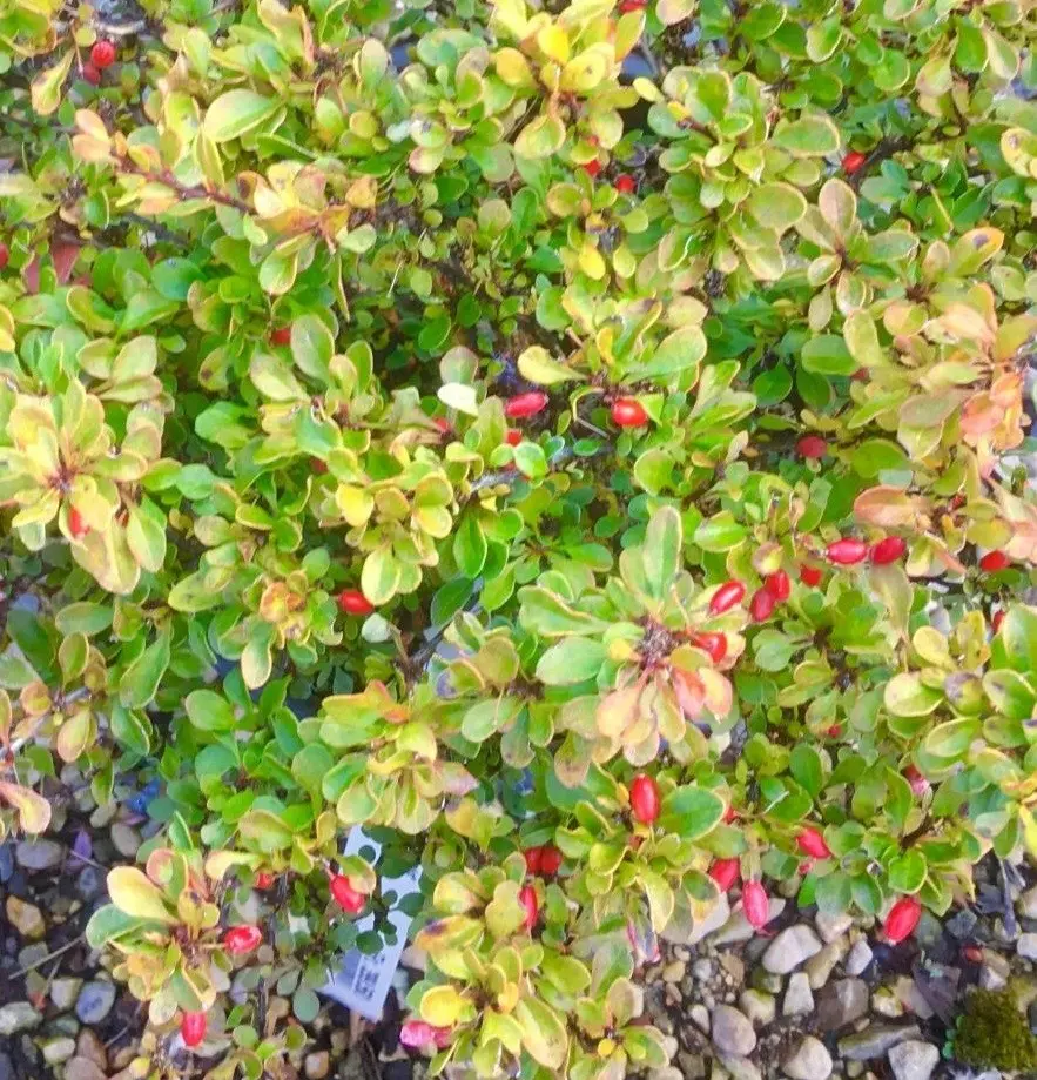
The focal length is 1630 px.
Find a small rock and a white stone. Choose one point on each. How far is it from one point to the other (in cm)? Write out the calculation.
Small rock: at (875, 1040), depth ≈ 41.4 cm
White stone: at (790, 950), depth ≈ 42.1 cm
Gap across the image ≈ 2.9 cm
Depth gap = 42.1 - 41.4 = 0.7 cm
Distance = √(gap across the image² + depth gap²) = √(2.9² + 0.7²) = 3.0 cm
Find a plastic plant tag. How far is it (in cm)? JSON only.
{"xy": [382, 965], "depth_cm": 39.9}
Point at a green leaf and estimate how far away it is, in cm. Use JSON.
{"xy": [237, 114], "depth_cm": 31.0}
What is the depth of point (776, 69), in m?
0.335
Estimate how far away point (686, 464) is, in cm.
31.6
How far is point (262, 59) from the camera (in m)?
0.312
